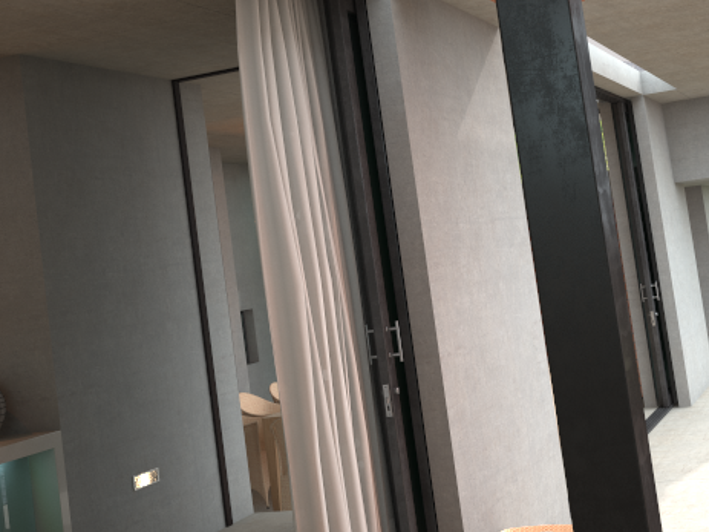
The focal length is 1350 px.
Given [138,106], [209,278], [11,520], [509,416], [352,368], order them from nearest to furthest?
[352,368], [11,520], [509,416], [138,106], [209,278]

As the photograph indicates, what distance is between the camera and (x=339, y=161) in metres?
6.61

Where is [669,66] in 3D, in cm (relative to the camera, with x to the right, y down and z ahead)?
(282, -178, 1204)

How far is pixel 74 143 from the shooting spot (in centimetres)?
774

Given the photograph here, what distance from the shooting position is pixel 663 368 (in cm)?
1424

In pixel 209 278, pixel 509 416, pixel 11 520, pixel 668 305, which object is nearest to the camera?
pixel 11 520

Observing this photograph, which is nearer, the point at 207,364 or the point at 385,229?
the point at 385,229

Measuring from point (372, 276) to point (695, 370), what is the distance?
30.6 feet

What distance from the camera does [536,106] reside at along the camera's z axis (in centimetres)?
226

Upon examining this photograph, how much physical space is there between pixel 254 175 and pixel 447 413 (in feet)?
4.99

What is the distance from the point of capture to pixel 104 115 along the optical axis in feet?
26.6

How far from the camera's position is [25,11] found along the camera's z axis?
20.6 feet

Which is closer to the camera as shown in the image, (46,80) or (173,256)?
(46,80)

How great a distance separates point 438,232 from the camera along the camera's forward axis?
6.80 meters

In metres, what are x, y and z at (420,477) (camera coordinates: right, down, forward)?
(0.31, 1.01, 6.63)

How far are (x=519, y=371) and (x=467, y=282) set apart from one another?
0.99 meters

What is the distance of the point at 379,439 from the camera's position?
665cm

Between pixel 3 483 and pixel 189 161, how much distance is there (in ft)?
9.14

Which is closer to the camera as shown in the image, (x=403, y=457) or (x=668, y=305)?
(x=403, y=457)

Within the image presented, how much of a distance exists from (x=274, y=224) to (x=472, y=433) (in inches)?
64.8

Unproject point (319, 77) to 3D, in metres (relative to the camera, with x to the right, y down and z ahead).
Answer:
(-0.17, -0.93, 6.61)

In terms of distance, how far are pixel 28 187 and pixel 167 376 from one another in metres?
1.70

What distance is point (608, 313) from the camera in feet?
7.35
